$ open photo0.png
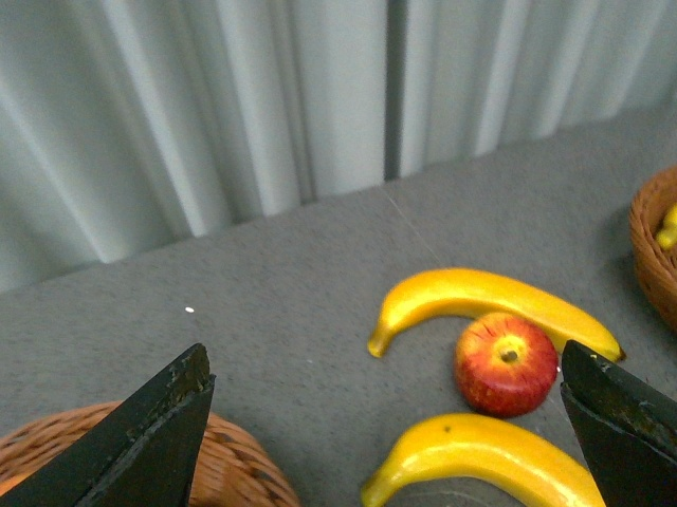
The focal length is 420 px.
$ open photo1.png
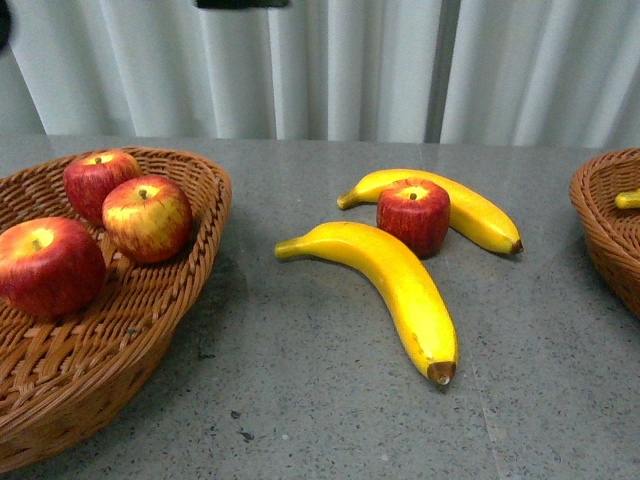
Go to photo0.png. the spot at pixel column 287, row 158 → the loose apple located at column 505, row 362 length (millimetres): 309
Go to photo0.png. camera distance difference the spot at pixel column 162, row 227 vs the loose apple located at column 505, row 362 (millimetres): 209
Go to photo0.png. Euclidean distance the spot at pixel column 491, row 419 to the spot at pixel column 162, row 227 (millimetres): 398
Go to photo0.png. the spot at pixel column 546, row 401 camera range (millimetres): 316
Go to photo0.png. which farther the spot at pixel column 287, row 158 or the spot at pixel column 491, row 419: spot at pixel column 287, row 158
